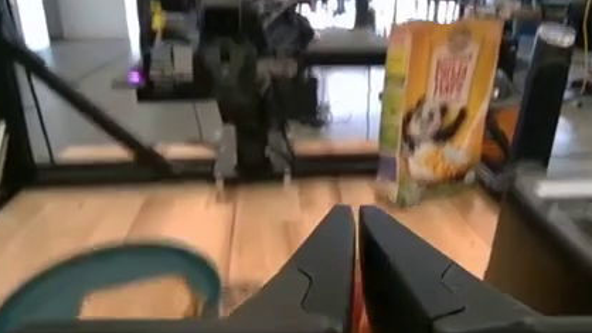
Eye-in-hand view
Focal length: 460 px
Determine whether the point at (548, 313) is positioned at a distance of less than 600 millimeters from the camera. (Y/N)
Y

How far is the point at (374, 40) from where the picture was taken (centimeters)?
125.8 centimeters

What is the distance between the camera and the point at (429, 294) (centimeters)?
6.3 centimeters

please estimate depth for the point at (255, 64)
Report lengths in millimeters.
540 millimeters

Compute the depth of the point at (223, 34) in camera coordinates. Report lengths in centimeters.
53.5 centimeters

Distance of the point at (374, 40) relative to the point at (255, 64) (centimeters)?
80.1 centimeters

